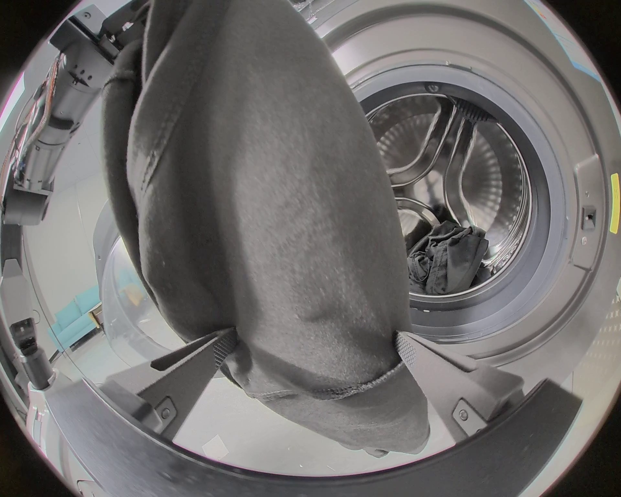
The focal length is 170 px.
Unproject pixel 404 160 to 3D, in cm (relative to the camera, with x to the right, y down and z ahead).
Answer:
(23.2, -21.8, 35.3)

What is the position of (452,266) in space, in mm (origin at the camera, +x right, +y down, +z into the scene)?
(235, 29, 226)

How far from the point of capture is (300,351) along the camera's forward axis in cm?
8.0

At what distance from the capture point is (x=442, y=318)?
191mm

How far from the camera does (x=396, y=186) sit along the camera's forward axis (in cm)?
39.3

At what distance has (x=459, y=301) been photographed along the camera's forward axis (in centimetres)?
19.5

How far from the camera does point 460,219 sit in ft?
1.017

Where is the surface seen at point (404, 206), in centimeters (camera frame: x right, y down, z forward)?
(24.9, -11.0, 40.3)

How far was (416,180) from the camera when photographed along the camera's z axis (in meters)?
0.350

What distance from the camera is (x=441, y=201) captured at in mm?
326

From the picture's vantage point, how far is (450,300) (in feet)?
0.688

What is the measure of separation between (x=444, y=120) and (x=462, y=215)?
0.225m

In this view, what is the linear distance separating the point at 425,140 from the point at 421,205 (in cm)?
15.8

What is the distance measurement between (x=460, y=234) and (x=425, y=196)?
13.5cm

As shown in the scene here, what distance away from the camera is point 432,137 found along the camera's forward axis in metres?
0.287
